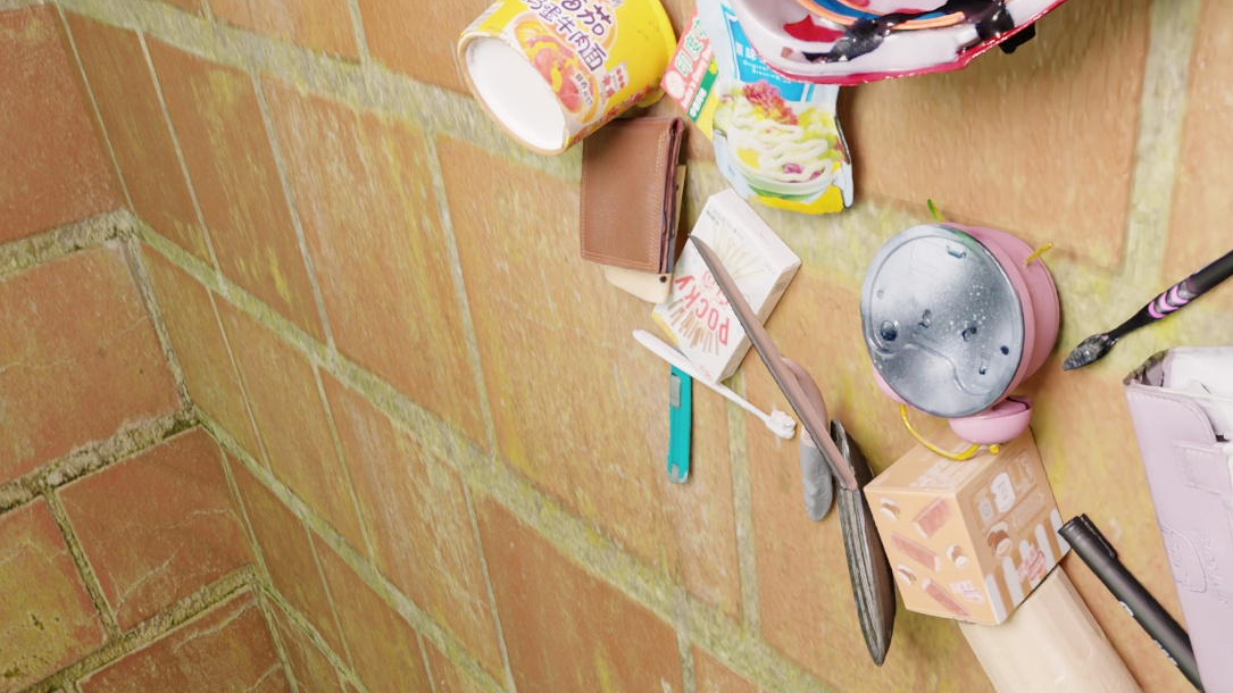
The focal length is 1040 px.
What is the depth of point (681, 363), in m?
0.89
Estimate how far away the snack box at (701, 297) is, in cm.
83.8
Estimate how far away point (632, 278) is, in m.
0.85
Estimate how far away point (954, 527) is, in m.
0.65
